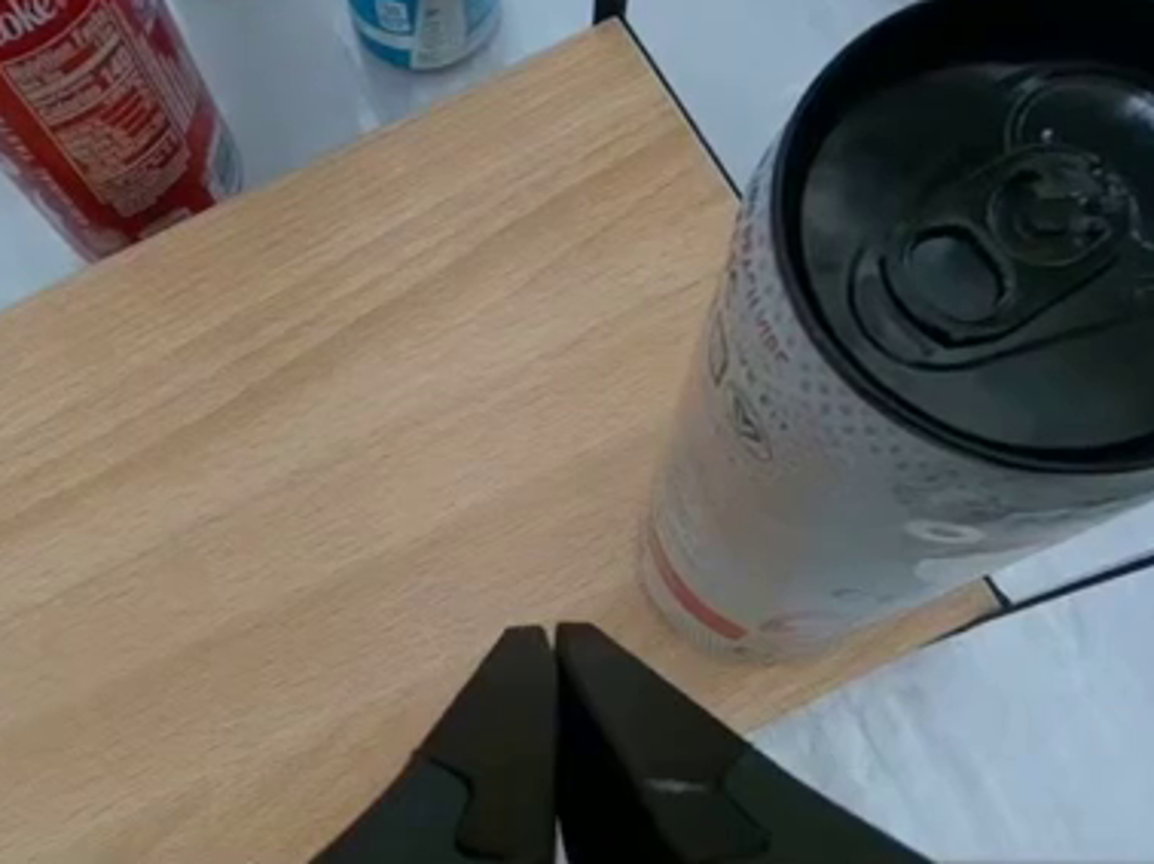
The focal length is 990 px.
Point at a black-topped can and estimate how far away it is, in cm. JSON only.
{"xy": [1036, 291], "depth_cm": 10.3}
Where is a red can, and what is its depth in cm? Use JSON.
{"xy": [44, 50], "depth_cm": 22.8}
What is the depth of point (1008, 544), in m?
0.116
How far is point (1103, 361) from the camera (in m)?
0.102
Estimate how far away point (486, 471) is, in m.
0.260
